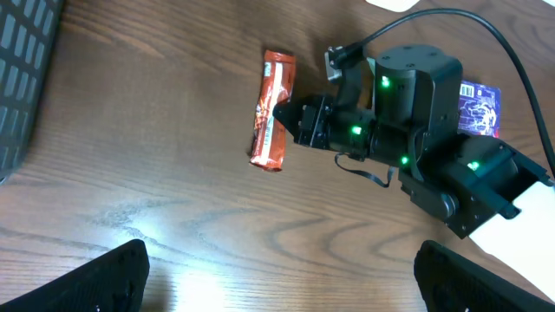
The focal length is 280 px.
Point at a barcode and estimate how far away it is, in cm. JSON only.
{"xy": [466, 92], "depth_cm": 47.1}
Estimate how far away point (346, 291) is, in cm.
46.4
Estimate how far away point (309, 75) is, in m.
0.438
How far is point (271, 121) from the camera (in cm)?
40.3
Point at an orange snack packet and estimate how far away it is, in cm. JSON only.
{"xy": [269, 147], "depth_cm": 40.2}
